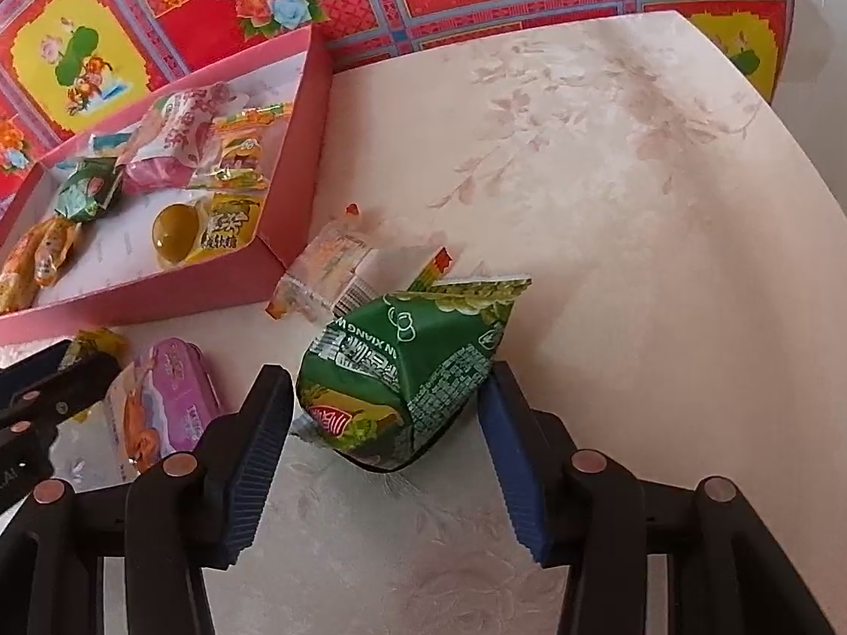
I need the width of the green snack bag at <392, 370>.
roughly 3.4 cm
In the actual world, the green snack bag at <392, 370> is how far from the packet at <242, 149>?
~14.3 cm
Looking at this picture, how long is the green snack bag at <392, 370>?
5.0 cm.
